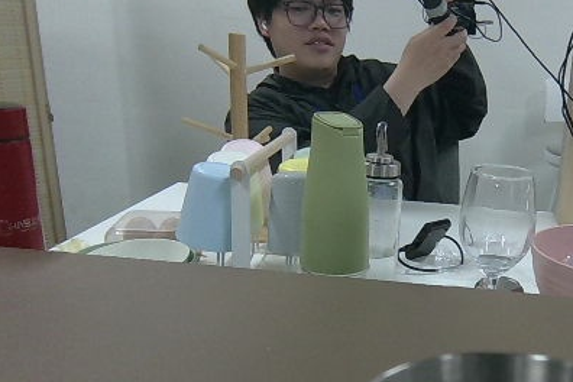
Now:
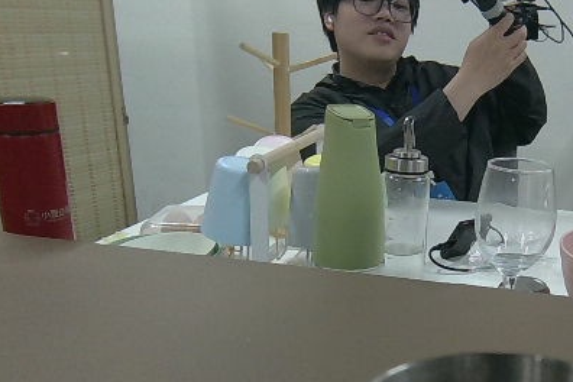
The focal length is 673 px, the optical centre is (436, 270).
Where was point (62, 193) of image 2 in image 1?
[33, 202]
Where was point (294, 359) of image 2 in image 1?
[317, 365]
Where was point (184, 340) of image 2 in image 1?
[203, 351]
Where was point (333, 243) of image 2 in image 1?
[321, 249]
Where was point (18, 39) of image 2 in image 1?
out of view
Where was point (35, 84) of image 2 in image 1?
out of view
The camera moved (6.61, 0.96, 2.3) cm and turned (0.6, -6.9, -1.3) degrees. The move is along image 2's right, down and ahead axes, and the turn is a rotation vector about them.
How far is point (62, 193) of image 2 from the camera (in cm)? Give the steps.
In image 1: (33, 202)
Lens distortion: small
Corrected for the turn = (33, 202) rotated by (-0.6, 6.9, 1.3) degrees = (138, 205)
Disparity in x = 138 - 62 = 76 px
Pixels from centre = 138 - 436 = -298 px
Depth = (focal length * move right - pixels from centre * move ahead) / disparity = (673 * 6.61 - (-298) * 2.3) / 76 = (4448.53 - (-685.4)) / 76 = 5133.93 / 76 = 67.6 cm
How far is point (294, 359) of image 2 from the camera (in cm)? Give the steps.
In image 1: (317, 365)
Lens distortion: small
Corrected for the turn = (317, 365) rotated by (-0.6, 6.9, 1.3) degrees = (397, 369)
Disparity in x = 397 - 294 = 103 px
Pixels from centre = 397 - 436 = -39 px
Depth = (focal length * move right - pixels from centre * move ahead) / disparity = (673 * 6.61 - (-39) * 2.3) / 103 = (4448.53 - (-89.7)) / 103 = 4538.23 / 103 = 44.1 cm
